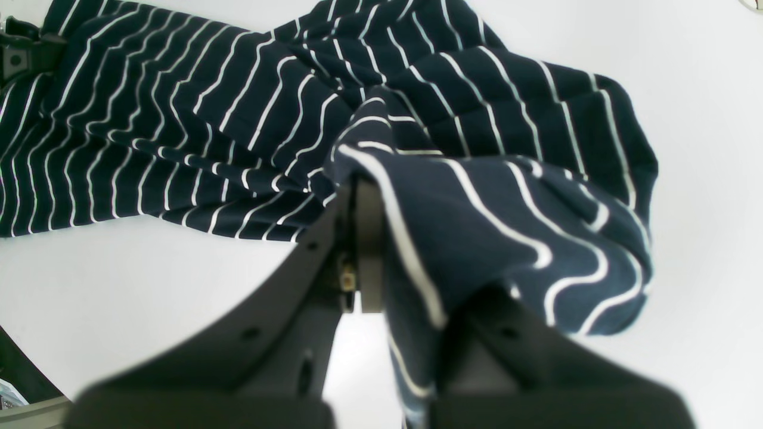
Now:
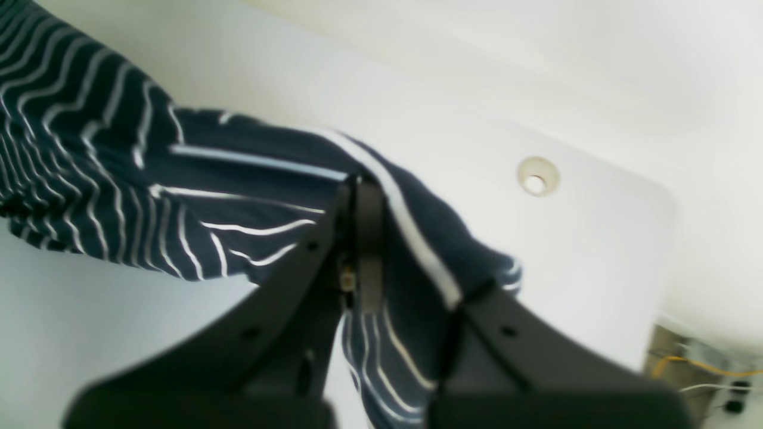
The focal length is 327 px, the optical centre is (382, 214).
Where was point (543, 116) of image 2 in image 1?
out of view
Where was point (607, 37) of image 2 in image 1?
out of view
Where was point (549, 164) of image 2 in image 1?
out of view
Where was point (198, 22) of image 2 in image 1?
out of view
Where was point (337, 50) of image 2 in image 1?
out of view
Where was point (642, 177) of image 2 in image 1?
out of view
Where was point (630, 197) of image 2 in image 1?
out of view
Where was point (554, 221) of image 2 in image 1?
out of view
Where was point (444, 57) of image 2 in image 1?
out of view
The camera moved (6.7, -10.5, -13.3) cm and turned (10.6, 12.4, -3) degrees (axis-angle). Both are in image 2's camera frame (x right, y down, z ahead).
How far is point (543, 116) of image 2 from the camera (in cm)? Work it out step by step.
Same point in image 1: out of view, so can't triangulate
Depth by eye ~ 52.6 cm
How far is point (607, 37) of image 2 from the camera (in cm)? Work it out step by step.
Same point in image 1: out of view, so can't triangulate
Depth by eye ~ 39.6 cm
